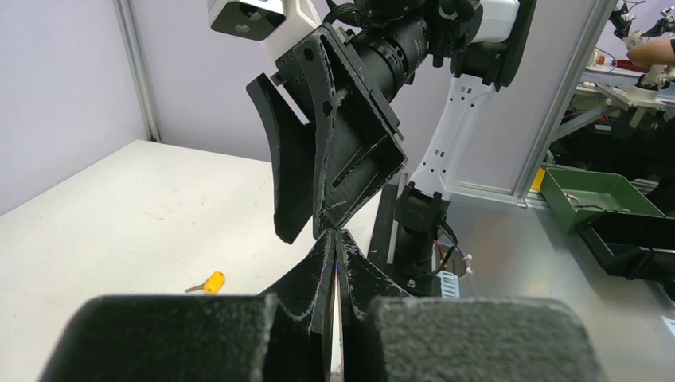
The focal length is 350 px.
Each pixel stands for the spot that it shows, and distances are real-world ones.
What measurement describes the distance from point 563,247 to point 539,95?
1.079 feet

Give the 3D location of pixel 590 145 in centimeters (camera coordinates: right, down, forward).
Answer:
(167.5, -33.2, 230.2)

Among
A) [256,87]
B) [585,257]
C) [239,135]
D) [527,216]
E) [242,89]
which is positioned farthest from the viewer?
[239,135]

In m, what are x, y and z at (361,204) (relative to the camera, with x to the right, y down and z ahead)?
(0.013, 0.006, 0.225)

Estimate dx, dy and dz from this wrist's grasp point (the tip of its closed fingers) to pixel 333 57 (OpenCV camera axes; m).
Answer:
(-0.004, -0.102, 0.062)

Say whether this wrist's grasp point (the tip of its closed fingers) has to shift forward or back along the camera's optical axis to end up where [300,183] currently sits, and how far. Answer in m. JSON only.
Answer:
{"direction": "forward", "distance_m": 0.112}

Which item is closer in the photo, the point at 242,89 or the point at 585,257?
the point at 585,257

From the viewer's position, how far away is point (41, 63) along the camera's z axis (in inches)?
26.80

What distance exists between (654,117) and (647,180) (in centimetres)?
35.6

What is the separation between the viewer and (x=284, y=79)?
0.847 feet

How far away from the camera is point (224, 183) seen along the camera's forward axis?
2.636 ft

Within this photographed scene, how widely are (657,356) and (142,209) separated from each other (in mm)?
929

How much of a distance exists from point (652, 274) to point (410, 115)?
1.863 feet

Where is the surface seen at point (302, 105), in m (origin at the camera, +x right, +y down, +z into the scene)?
(-0.030, -0.067, 0.261)

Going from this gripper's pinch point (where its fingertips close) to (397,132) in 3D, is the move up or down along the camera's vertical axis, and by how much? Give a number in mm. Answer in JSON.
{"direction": "up", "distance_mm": 62}

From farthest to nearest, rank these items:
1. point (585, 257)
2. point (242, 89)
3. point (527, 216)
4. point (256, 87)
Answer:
point (242, 89)
point (527, 216)
point (585, 257)
point (256, 87)

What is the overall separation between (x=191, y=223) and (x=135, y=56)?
52.2 cm

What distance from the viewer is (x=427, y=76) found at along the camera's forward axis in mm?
771

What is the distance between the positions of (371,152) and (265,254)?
44.2 cm

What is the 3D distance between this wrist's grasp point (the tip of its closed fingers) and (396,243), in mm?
520

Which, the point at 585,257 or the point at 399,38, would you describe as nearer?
the point at 399,38

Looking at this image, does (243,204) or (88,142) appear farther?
(88,142)

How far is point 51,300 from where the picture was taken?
50.6 centimetres

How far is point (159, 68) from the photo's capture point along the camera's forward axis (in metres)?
0.91

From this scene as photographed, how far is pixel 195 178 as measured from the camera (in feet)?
2.66

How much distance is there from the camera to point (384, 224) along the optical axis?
2.382ft

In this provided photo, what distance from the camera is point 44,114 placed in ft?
2.32
